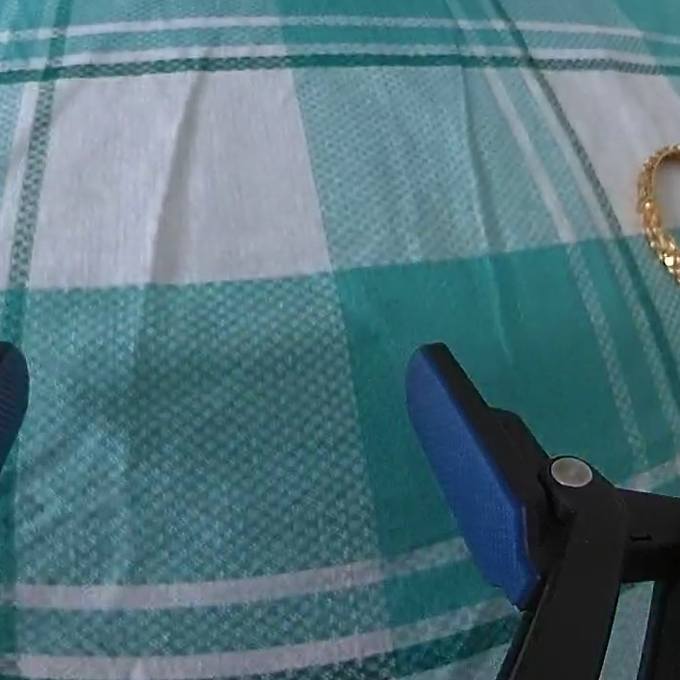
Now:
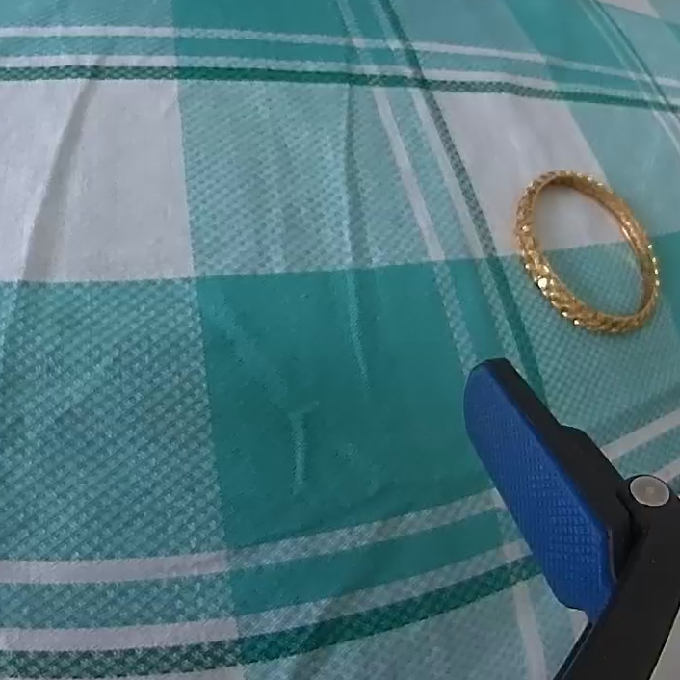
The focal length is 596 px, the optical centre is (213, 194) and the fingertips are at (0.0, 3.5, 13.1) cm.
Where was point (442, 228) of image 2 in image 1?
[570, 208]
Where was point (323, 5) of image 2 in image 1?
out of view
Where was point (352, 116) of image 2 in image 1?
[469, 97]
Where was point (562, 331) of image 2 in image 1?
out of view
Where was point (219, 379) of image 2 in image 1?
[365, 376]
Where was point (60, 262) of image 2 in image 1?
[188, 261]
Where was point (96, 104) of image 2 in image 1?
[211, 96]
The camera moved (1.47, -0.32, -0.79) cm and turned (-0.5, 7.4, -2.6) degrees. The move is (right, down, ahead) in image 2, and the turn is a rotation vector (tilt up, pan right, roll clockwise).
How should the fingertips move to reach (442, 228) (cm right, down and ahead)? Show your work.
Match in image 1: (570, 208)
Lens distortion: too large to triangulate
Depth ≈ 17.9 cm
Right of the camera ≈ 7.3 cm
Down from the camera ≈ 1.1 cm
From the fingertips = (right, down, depth) − fingertips = (7.3, 1.1, 17.9) − (0.0, 3.5, 13.1) = (7.3, -2.4, 4.8) cm
Is that point where the fingertips would close? no
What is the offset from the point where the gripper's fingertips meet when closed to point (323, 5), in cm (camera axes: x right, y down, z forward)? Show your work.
Match in image 1: out of view, so can't triangulate
Depth ≈ 24.1 cm
Right of the camera ≈ 4.7 cm
Down from the camera ≈ -8.0 cm
From the fingertips = (right, down, depth) − fingertips = (4.7, -8.0, 24.1) − (0.0, 3.5, 13.1) = (4.7, -11.5, 11.0) cm
Is that point where the fingertips would close? no
